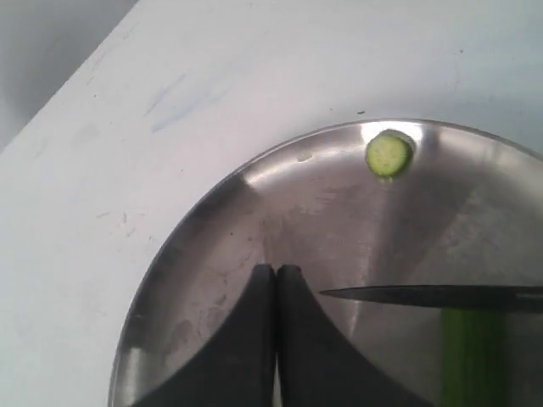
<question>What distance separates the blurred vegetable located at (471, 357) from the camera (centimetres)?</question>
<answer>17.1 cm</answer>
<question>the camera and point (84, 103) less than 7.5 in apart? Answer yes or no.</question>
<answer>No</answer>
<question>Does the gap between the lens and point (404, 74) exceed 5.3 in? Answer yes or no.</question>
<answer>Yes</answer>
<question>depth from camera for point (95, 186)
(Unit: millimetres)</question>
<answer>352 mm</answer>
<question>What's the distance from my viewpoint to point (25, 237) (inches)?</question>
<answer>14.0 in</answer>
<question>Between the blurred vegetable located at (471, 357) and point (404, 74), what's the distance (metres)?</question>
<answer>0.179 m</answer>
